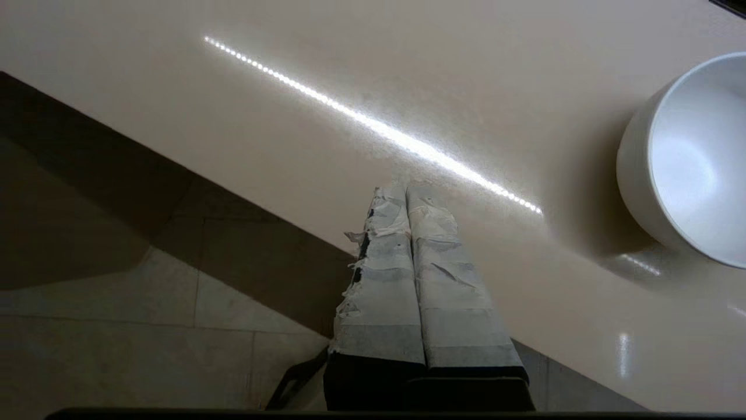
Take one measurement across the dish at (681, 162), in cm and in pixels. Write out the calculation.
Actual size ≈ 9.1 cm
Edge pixels: (681, 75), (681, 251)
Apparent size = 251 − 75 = 176 px
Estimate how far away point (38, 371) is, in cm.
111.7
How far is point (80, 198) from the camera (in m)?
0.750
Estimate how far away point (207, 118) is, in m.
0.251
